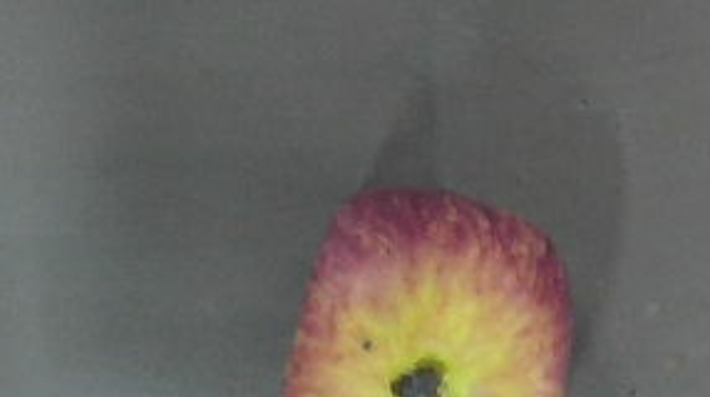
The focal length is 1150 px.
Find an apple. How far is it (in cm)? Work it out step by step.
Position in the image: (425, 380)
Edges: (292, 345), (564, 374)
Apparent span = sqrt((564 - 292)^2 + (374 - 345)^2) = 274 px
Actual span ≈ 5.0 cm
Distance = focal length * actual span / apparent span = 1150 * 5.0 / 274 = 21.0 cm
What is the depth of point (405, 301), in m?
0.206
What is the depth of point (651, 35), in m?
0.268
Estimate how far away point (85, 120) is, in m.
0.266
